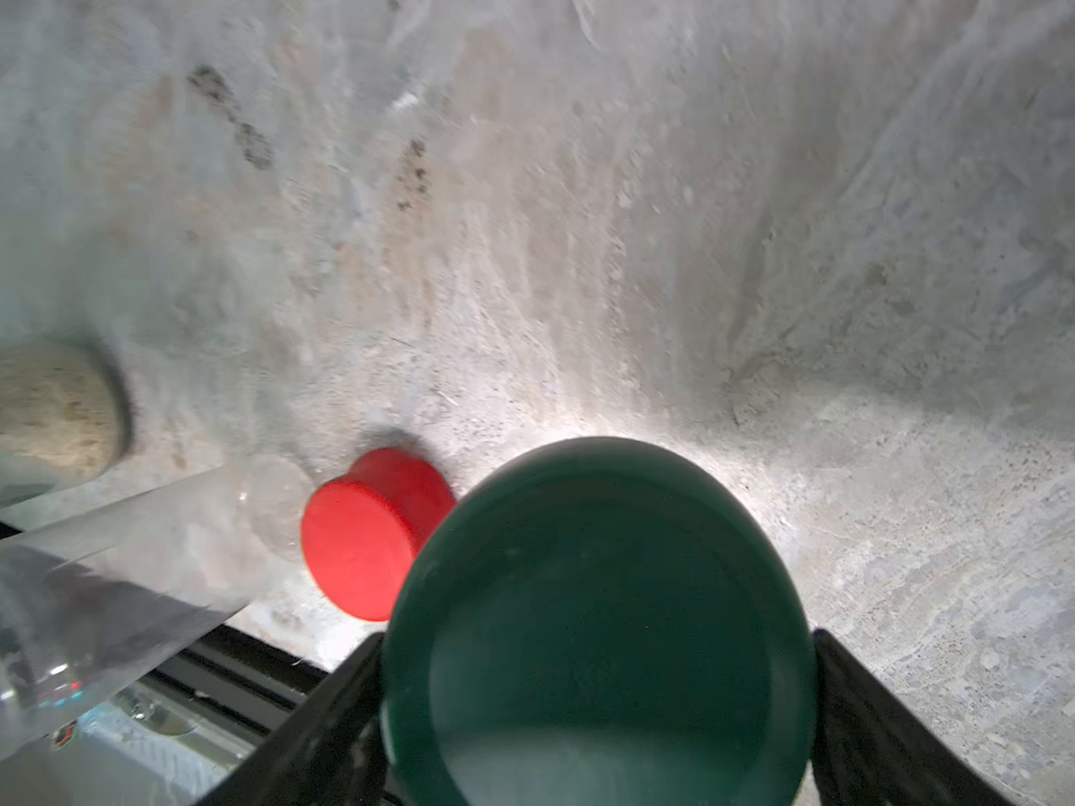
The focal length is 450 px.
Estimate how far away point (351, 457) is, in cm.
22.9
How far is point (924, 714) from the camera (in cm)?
17.7
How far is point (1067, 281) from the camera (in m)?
0.14
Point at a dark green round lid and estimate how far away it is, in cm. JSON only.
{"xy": [599, 669], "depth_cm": 7.7}
